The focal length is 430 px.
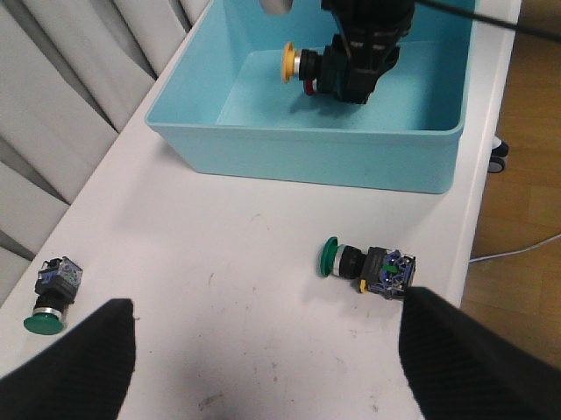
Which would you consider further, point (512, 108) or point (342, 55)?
point (512, 108)

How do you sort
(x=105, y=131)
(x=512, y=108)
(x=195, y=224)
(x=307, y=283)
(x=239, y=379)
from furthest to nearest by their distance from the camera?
(x=512, y=108), (x=105, y=131), (x=195, y=224), (x=307, y=283), (x=239, y=379)

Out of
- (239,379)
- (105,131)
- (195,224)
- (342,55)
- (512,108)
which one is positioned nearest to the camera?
(342,55)

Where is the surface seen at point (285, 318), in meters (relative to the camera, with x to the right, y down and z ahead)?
(0.004, 0.116, 0.389)

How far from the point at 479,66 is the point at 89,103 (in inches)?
18.84

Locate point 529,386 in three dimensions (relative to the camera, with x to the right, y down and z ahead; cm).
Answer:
(3.8, 3.0, 6.7)

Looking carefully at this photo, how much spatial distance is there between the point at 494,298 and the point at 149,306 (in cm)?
90.2

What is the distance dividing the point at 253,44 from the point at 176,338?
40.6cm

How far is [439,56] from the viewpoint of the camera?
50.1cm

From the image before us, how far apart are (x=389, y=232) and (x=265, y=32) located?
0.339 metres

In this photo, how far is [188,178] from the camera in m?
0.523

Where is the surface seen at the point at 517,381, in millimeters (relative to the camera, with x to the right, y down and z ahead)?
(37, 30, 68)

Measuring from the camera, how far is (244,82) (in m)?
0.586

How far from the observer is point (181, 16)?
2.356 ft

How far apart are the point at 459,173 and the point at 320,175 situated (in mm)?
133

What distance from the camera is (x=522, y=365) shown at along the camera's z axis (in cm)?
7.2

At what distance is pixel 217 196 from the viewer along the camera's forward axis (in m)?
0.494

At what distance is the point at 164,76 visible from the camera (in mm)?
661

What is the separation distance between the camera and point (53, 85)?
0.491 meters

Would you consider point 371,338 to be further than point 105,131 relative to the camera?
No

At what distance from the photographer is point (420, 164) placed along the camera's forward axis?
37.1cm

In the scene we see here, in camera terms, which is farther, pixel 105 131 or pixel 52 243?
pixel 105 131

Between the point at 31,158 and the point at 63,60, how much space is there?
125 millimetres
